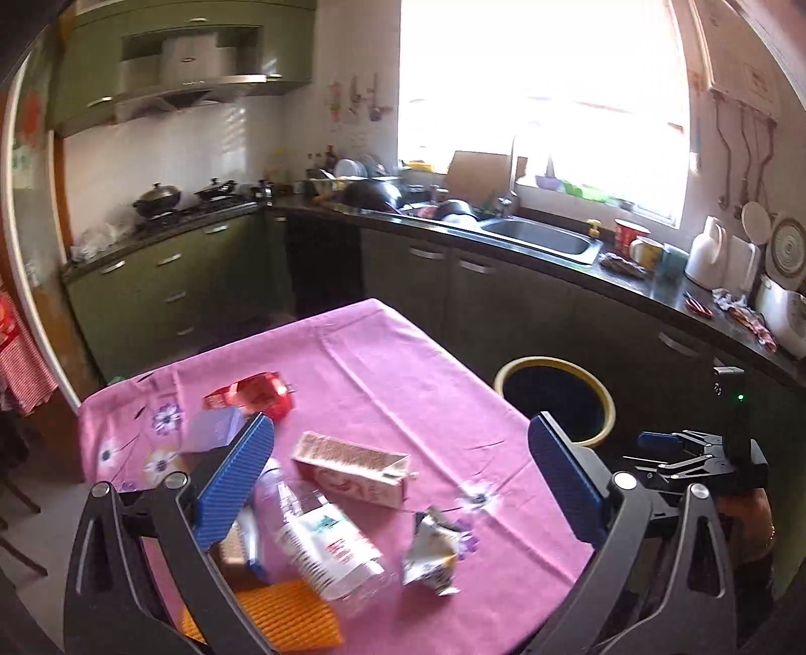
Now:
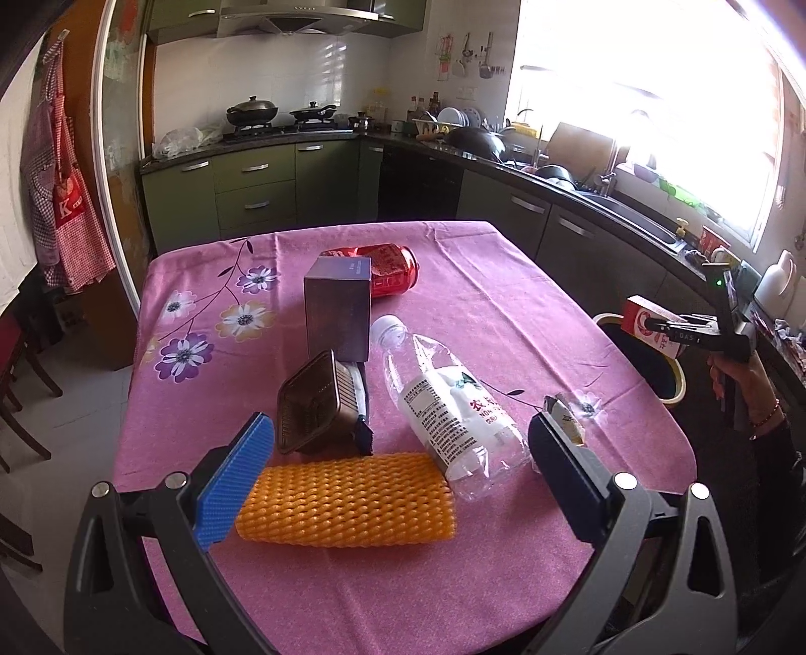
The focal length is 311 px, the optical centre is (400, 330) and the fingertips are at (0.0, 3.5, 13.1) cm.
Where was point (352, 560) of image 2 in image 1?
out of view
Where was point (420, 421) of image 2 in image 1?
[293, 562]
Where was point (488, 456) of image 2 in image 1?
[348, 588]
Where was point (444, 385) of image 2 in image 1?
[306, 532]
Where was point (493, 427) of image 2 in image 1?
[349, 566]
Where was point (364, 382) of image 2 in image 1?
[257, 522]
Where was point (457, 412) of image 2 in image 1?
[317, 556]
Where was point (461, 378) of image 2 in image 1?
[322, 521]
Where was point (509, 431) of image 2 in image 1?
[364, 567]
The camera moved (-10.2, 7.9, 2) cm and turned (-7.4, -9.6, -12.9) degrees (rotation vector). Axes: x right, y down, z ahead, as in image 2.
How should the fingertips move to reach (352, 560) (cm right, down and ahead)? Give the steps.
Match in image 1: out of view, so can't triangulate
Depth: about 15.8 cm
Right of the camera: about -3.1 cm
Down from the camera: about 14.8 cm
Offset = (right, down, depth) - fingertips = (-3.1, 14.8, 15.8) - (0.0, 3.5, 13.1) = (-3.1, 11.3, 2.7) cm
Between the fingers? no
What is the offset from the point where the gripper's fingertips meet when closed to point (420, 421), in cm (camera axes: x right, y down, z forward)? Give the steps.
Match in image 1: (293, 562)
Lens distortion: too large to triangulate
Depth: about 20.1 cm
Right of the camera: about 1.4 cm
Down from the camera: about 6.1 cm
Offset = (right, down, depth) - fingertips = (1.4, 6.1, 20.1) - (0.0, 3.5, 13.1) = (1.4, 2.6, 7.0) cm
Between the fingers? no
